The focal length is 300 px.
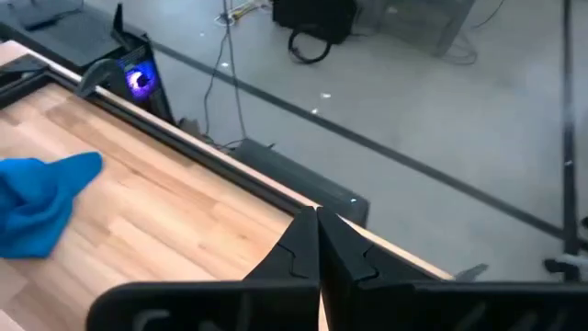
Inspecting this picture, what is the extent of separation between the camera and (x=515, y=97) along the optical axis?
218.2 cm

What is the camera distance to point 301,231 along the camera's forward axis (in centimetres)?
8.3

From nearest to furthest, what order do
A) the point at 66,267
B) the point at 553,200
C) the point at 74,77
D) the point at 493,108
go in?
the point at 66,267 → the point at 74,77 → the point at 553,200 → the point at 493,108

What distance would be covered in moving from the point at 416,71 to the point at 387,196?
1247 mm

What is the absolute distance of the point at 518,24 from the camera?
9.665ft

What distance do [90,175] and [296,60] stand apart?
76.97 inches

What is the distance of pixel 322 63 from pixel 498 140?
1.28 metres

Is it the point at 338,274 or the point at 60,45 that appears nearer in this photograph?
the point at 338,274

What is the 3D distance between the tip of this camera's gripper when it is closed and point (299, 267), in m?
0.05

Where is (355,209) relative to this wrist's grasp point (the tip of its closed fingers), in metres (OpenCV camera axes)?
(0.179, 0.112, 0.817)

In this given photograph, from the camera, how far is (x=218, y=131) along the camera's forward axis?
5.617 feet

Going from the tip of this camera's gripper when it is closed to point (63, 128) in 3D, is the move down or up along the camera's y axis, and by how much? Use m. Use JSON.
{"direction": "up", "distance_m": 0.088}

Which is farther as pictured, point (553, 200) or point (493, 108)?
point (493, 108)

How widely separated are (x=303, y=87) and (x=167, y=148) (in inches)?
63.00

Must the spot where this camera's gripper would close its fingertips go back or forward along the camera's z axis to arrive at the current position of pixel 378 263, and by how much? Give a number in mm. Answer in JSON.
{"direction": "back", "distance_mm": 44}

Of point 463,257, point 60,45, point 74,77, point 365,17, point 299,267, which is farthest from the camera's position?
point 365,17

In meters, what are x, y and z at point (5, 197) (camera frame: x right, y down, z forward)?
(-0.388, 0.041, 0.397)

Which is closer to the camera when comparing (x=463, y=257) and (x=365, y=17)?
(x=463, y=257)

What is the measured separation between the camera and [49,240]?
39.5 cm

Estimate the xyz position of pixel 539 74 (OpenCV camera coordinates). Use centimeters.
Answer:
(200.0, -74.9, 239.7)

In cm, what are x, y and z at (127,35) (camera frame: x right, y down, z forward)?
(-54.5, -42.9, 96.2)

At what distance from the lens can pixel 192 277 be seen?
1.299 ft

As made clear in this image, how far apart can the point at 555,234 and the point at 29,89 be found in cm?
209.6

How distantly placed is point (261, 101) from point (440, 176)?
1.16 m

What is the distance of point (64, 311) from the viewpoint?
0.36m

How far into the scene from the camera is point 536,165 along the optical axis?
1.76m

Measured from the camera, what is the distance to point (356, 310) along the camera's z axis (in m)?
0.06
